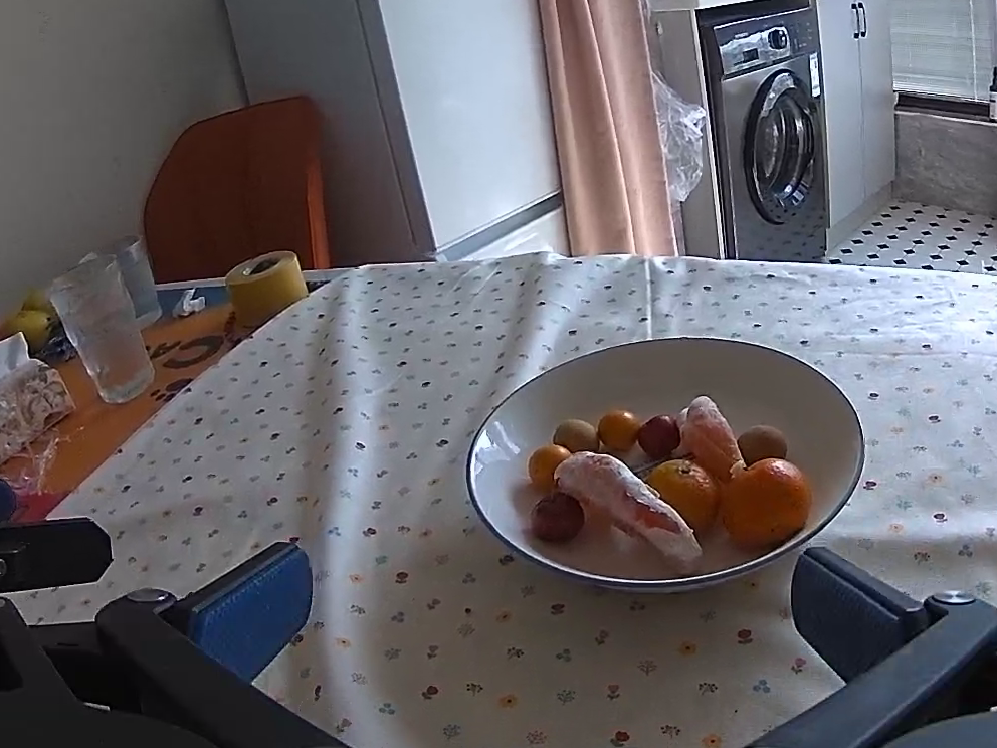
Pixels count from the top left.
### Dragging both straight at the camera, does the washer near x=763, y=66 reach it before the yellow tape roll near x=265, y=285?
no

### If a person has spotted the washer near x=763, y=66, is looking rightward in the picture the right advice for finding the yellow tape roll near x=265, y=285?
no

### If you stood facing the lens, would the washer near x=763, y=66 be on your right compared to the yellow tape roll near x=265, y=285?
no

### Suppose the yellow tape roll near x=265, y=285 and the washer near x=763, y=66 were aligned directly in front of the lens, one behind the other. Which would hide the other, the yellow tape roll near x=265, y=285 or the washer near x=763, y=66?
the yellow tape roll

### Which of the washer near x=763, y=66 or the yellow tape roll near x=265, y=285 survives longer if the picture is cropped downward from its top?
the yellow tape roll

